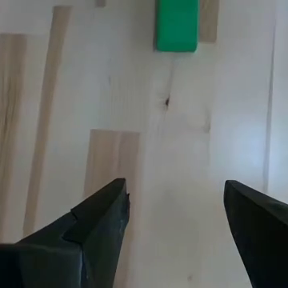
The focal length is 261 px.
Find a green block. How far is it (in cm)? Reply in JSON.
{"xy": [177, 25], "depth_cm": 18.8}
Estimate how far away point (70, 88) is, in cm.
20.2
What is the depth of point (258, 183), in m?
0.184
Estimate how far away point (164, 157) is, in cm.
19.1
